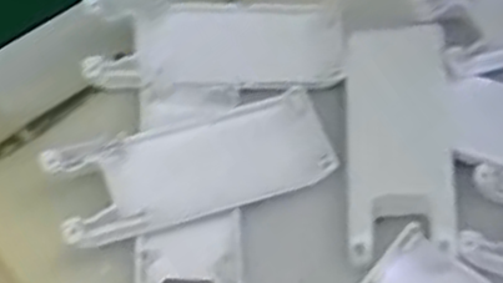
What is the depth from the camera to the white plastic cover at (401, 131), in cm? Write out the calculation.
Edge pixels: (364, 29), (368, 265)
Real span across the view ≈ 9.0 cm
Apparent span = √((368 - 364)² + (265 - 29)²) = 236 px
Focal length ≈ 950 px
Depth = focal length × real span / apparent span = 950 × 9.0 / 236 = 36.2 cm
